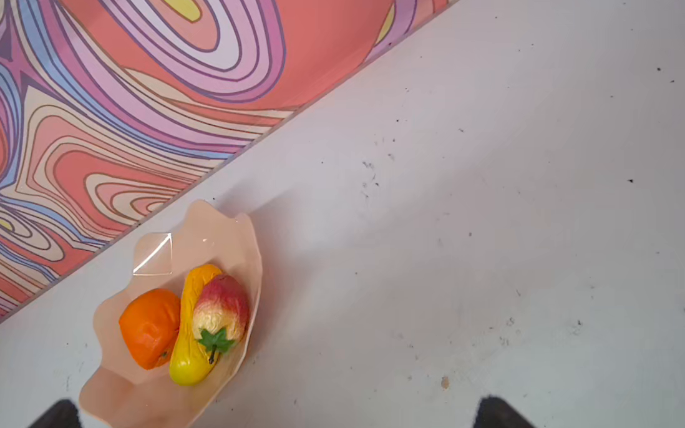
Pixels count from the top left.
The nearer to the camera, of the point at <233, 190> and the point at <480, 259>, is the point at <480, 259>.
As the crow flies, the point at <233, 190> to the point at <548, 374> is 0.416 metres.
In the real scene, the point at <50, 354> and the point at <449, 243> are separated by 0.612 metres, point to point.
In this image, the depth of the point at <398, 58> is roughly 0.549 metres.
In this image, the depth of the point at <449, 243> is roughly 0.392 metres.
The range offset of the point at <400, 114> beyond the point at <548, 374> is 0.184 metres.
